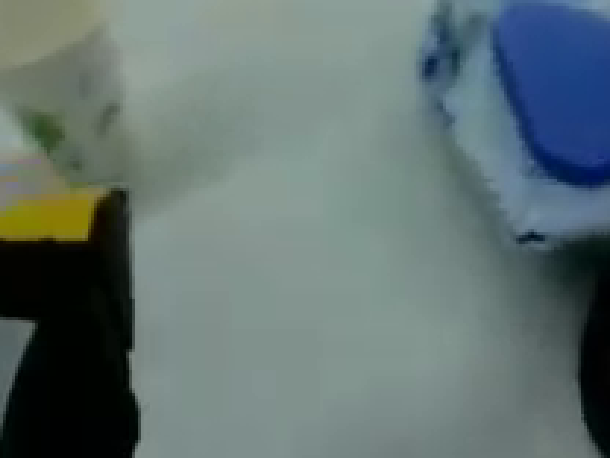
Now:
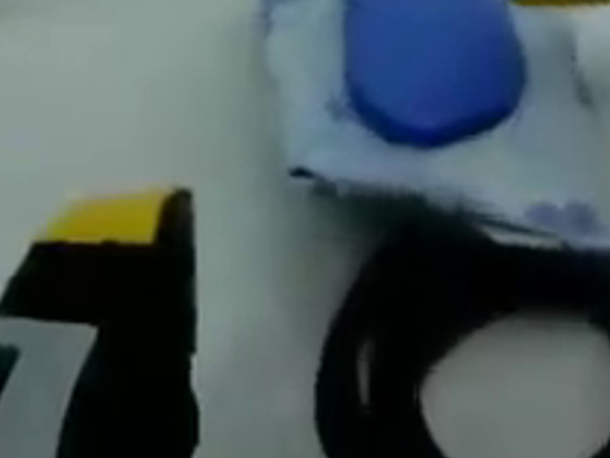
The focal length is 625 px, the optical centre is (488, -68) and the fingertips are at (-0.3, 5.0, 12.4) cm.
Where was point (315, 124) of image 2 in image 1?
[520, 192]
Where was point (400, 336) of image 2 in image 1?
out of view
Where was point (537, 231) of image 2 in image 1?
out of view
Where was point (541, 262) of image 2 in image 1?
out of view
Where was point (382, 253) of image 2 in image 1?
[605, 279]
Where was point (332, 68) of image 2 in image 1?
[514, 138]
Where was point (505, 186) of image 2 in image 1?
out of view
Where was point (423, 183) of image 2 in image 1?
out of view
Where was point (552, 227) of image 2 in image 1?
out of view
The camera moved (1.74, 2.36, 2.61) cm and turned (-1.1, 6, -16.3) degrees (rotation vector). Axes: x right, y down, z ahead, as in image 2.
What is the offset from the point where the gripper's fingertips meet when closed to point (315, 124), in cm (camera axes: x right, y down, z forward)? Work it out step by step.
In image 1: (520, 192)
Lens distortion: too large to triangulate
Estimated depth ~ 17.3 cm
Right of the camera ~ -5.1 cm
Down from the camera ~ 5.7 cm
From the fingertips = (right, down, depth) - fingertips = (-5.1, 5.7, 17.3) - (-0.3, 5.0, 12.4) = (-4.8, 0.7, 4.9) cm
Between the fingers? no
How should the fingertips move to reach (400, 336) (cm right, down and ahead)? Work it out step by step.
In image 1: out of view, so can't triangulate
Estimated depth ~ 14.6 cm
Right of the camera ~ -2.4 cm
Down from the camera ~ 11.2 cm
From the fingertips = (right, down, depth) - fingertips = (-2.4, 11.2, 14.6) - (-0.3, 5.0, 12.4) = (-2.1, 6.2, 2.2) cm
Between the fingers? no
